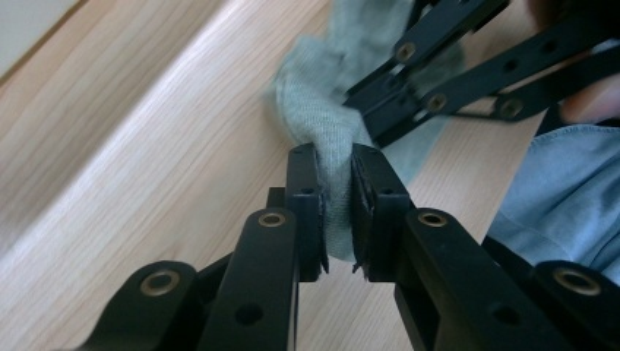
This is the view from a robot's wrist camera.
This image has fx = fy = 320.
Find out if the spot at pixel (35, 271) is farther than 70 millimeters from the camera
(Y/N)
Y
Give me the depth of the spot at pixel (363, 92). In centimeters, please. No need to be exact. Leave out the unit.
11
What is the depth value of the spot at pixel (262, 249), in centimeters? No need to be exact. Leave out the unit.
6
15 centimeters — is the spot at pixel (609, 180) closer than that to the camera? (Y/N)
N
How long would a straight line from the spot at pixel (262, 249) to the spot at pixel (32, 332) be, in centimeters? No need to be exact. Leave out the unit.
11
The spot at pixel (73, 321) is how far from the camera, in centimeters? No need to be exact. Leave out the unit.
12
